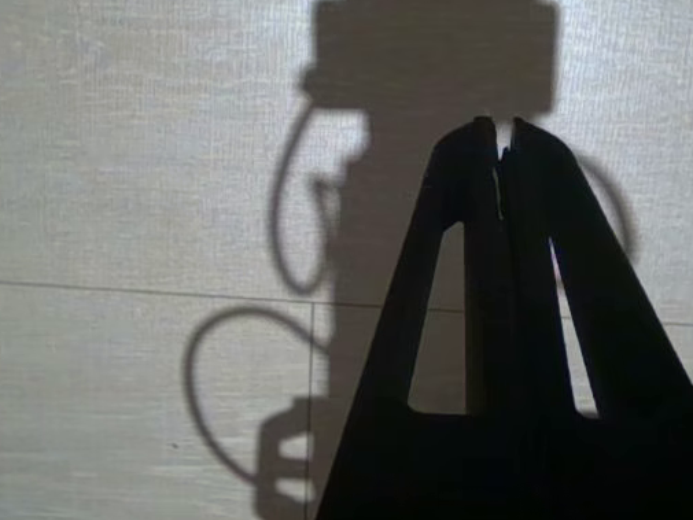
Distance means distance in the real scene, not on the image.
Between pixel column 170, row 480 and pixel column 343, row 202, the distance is 8 inches.
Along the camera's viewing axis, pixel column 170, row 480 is 23 inches out.
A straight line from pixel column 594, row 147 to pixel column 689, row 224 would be 3 inches long.
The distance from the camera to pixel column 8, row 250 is 21 inches.
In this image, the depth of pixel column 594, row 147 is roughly 19 inches.
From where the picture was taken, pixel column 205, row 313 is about 21 inches away.
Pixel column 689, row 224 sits 20 inches from the camera.
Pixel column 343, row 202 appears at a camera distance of 20 inches.
